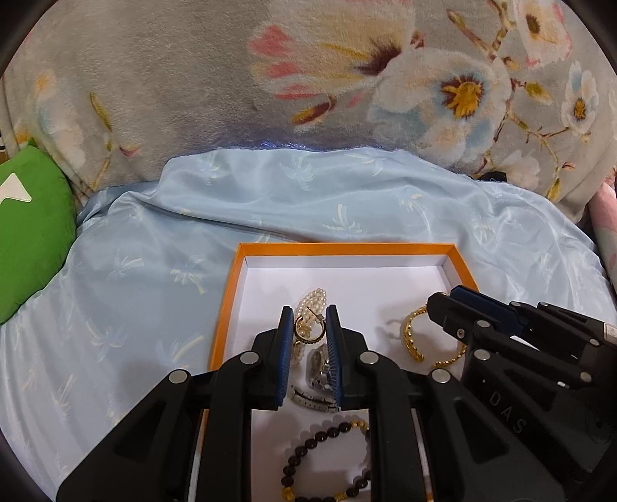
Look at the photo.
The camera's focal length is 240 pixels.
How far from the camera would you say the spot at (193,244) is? 230 mm
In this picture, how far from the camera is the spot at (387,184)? 248 mm
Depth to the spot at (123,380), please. 126 mm
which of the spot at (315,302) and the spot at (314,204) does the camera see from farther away the spot at (314,204)
